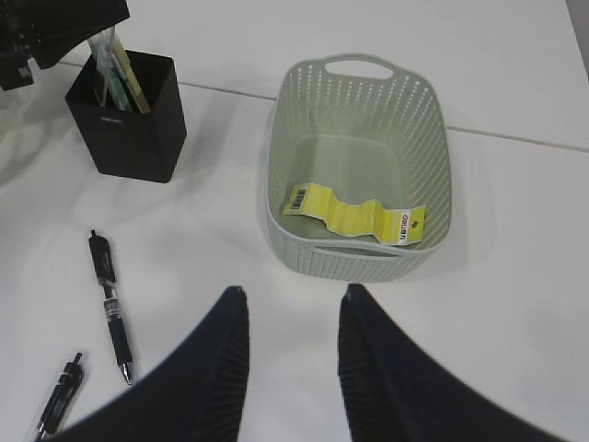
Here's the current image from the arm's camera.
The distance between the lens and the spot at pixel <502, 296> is 16.5 inches.
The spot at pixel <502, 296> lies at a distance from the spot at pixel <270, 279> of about 8.5 inches.
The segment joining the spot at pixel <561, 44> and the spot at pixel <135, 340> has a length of 25.9 inches.
